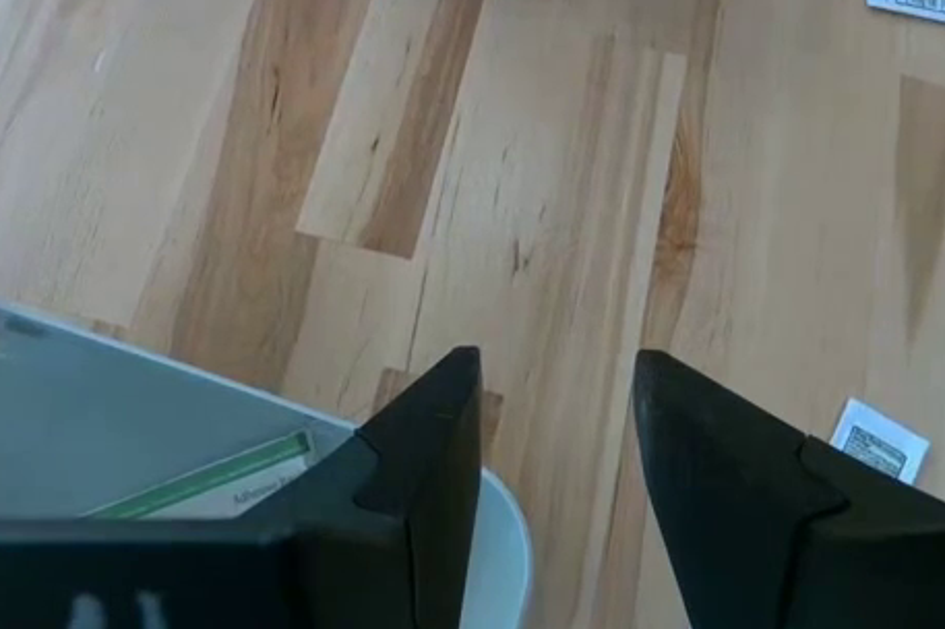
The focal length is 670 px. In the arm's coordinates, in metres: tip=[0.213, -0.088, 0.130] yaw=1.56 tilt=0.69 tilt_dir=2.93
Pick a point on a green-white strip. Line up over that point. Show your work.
Green-white strip: pixel (214, 481)
Spot straight below the gripper: (479, 445)
Error right in the image ≈ -0.087 m
Error up in the image ≈ -0.012 m
Image right, in the arm's axes = (cos(yaw), sin(yaw)) = (cos(1.56), sin(1.56)) = (0.011, 1.000)
Image up, in the arm's axes = (-sin(yaw), cos(yaw)) = (-1.000, 0.011)
Move = error right * image right + error up * image up = -0.087 * (0.011, 1.000) + (-0.012) * (-1.000, 0.011) = (0.011, -0.087) m
New position = tip + move = (0.213, -0.088) + (0.011, -0.087) = (0.224, -0.175) m
Distance to move = sqrt(0.011^2 + (-0.087)^2) = 0.088 m
Lined up already (within 0.02 m)? 0.088 >= 0.02, so no
